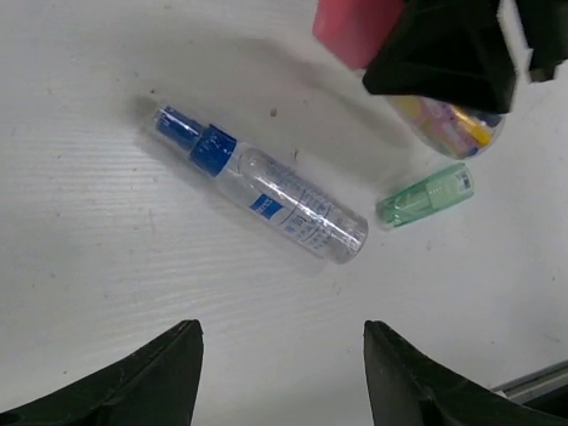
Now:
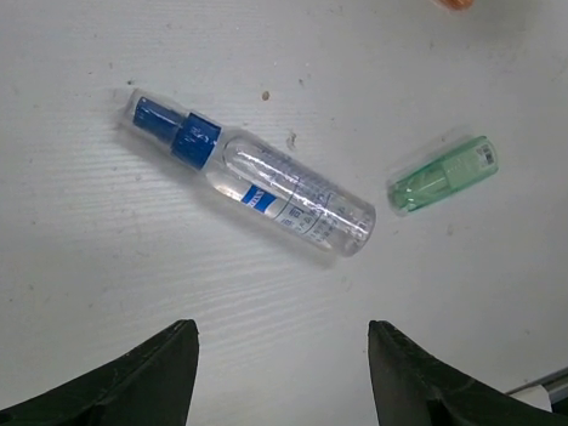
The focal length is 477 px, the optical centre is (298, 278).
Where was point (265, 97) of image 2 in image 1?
[273, 114]
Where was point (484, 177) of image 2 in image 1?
[461, 200]
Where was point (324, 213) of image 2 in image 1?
[324, 223]
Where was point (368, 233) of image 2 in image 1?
[361, 244]
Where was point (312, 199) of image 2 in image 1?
[314, 210]
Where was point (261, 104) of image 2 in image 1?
[269, 120]
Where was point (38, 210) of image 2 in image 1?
[63, 203]
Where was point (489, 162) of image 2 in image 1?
[466, 186]
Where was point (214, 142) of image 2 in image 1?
[230, 153]
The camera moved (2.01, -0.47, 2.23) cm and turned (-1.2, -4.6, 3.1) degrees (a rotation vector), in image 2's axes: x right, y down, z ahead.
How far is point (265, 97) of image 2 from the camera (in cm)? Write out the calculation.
Same point in image 1: (273, 114)
Lens distortion: small
With the camera's turn undone = (273, 114) rotated by (1.2, 4.6, -3.1) degrees = (302, 104)
Shift in x = 302 - 265 = 37 px
Pixels from centre = 302 - 298 = 4 px
Depth = (focal length * move right - pixels from centre * move ahead) / shift = (477 * 2.01 - 4 * 2.23) / 37 = (958.77 - 8.92) / 37 = 949.85 / 37 = 25.7 cm
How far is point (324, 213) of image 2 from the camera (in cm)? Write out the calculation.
Same point in image 1: (324, 223)
Lens distortion: small
With the camera's turn undone = (324, 223) rotated by (1.2, 4.6, -3.1) degrees = (359, 210)
Shift in x = 359 - 324 = 35 px
Pixels from centre = 359 - 298 = 61 px
Depth = (focal length * move right - pixels from centre * move ahead) / shift = (477 * 2.01 - 61 * 2.23) / 35 = (958.77 - 136.03) / 35 = 822.74 / 35 = 23.5 cm
